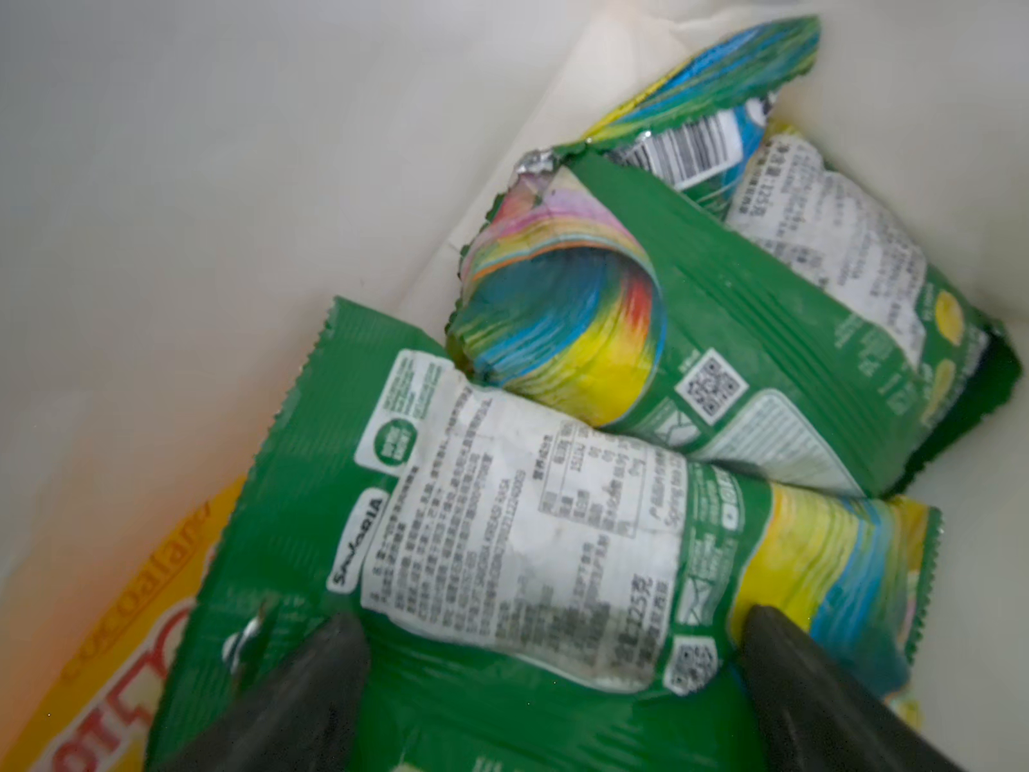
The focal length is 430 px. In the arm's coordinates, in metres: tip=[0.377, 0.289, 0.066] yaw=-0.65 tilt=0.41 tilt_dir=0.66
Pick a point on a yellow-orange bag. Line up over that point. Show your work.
Yellow-orange bag: pixel (116, 634)
Where the gripper would land: (548, 631)
Offset right in the image ≈ -0.103 m
Offset up in the image ≈ -0.007 m
Image right, in the arm's axes = (cos(yaw), sin(yaw)) = (cos(-0.65), sin(-0.65)) = (0.796, -0.605)
Image up, in the arm's axes = (-sin(yaw), cos(yaw)) = (0.605, 0.796)
Move = offset right × image right + offset up × image up = -0.103 × (0.796, -0.605) + (-0.007) × (0.605, 0.796) = (-0.086, 0.057) m
New position = tip + move = (0.377, 0.289) + (-0.086, 0.057) = (0.291, 0.346) m
Distance to move = √((-0.086)² + 0.057²) = 0.103 m
Lined up before moving (within 0.02 m)? 0.103 ≥ 0.02, so no
